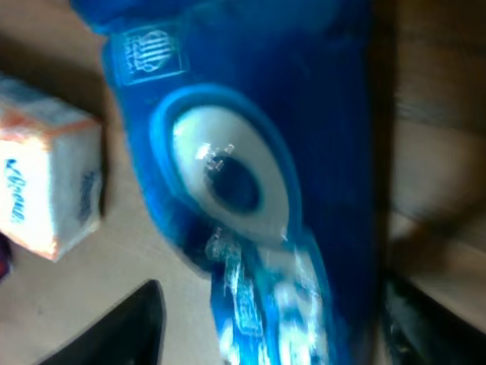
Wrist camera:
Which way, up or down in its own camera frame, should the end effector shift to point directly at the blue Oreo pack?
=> Move the hand up.
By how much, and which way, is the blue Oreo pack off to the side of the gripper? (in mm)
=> It comes to 4 millimetres to the left.
